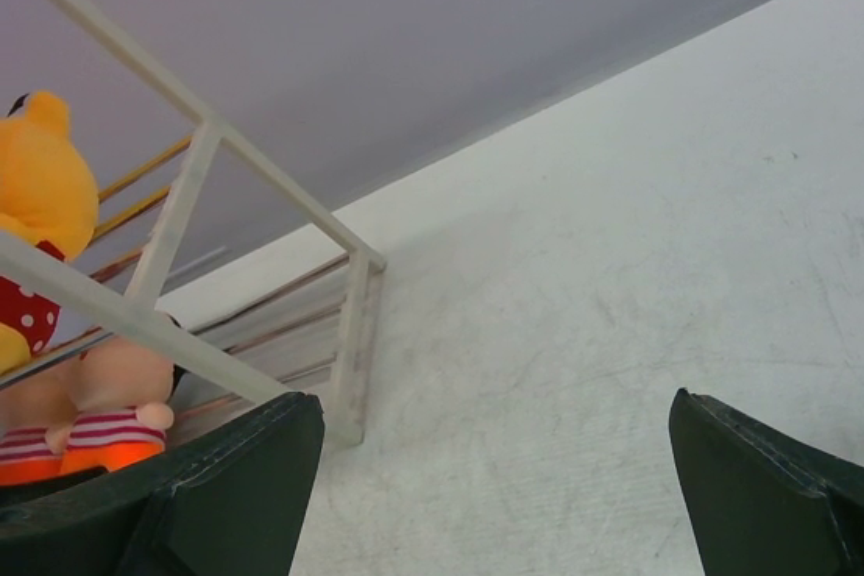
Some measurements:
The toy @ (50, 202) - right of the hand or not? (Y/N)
N

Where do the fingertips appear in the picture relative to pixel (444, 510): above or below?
above

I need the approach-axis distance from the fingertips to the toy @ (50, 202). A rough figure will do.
about 9 in

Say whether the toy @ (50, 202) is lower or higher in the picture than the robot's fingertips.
higher

